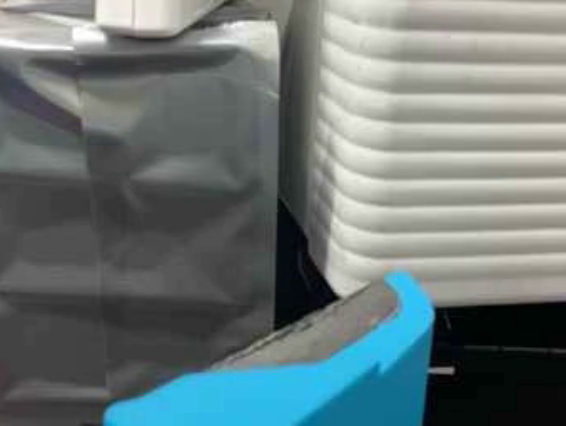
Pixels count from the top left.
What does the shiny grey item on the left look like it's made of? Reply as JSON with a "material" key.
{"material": "foil or metallized plastic film"}
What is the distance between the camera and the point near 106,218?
~202 mm
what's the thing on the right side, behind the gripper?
It's a white object with rounded horizontal ridges, possibly a stack of trays or a ribbed bin.
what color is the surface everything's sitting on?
The surface looks black.
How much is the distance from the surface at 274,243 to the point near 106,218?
~47 mm
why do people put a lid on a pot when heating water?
A lid traps heat and steam, so the water boils faster and uses less energy.
